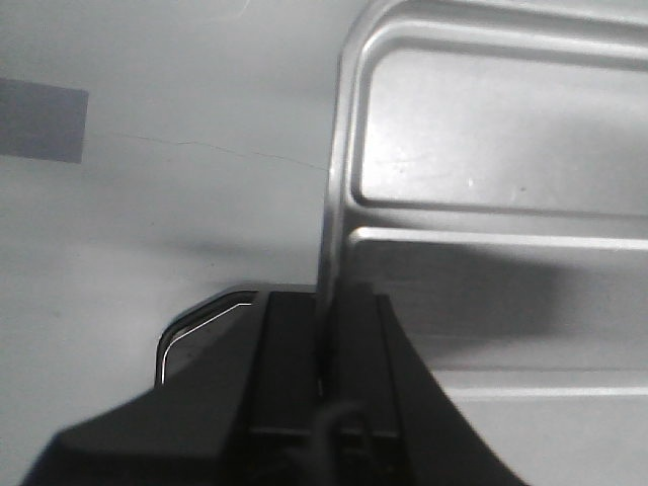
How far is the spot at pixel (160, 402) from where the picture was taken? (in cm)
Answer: 6.9 cm
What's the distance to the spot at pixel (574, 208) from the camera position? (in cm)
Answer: 15.6 cm
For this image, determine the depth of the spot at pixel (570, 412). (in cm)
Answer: 17.1 cm
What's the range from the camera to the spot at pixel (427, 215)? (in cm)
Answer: 16.0 cm
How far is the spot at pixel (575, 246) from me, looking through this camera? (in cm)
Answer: 15.5 cm
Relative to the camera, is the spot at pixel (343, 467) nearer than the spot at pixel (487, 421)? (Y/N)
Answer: Y
